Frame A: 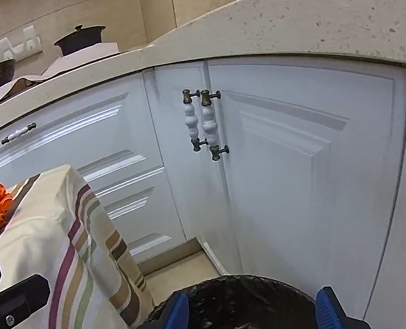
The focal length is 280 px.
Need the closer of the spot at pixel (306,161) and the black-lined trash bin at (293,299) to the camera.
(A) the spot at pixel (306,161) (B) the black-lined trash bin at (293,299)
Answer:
(A)
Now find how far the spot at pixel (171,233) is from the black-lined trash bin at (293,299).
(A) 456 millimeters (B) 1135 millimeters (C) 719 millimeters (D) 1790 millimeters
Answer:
(C)
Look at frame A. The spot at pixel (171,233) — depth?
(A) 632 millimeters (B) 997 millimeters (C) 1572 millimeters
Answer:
(B)
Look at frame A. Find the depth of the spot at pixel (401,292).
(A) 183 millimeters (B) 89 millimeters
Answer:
(A)
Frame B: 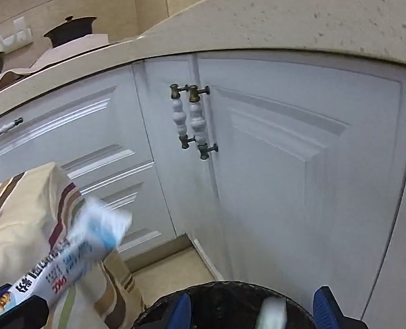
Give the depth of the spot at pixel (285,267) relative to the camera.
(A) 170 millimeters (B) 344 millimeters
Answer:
(B)
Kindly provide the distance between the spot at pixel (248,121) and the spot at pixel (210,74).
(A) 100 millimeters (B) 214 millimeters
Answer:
(A)
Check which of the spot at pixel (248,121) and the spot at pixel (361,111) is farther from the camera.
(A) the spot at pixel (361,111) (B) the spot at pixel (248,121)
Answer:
(B)
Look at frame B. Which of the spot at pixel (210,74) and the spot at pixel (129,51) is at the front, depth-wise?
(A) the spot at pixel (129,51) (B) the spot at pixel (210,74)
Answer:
(B)
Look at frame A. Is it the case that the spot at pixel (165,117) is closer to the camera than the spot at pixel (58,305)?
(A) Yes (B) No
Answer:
(B)
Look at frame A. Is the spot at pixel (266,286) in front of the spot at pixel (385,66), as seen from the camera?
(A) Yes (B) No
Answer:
(B)
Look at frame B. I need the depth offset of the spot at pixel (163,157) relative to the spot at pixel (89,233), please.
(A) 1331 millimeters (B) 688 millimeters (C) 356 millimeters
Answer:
(B)
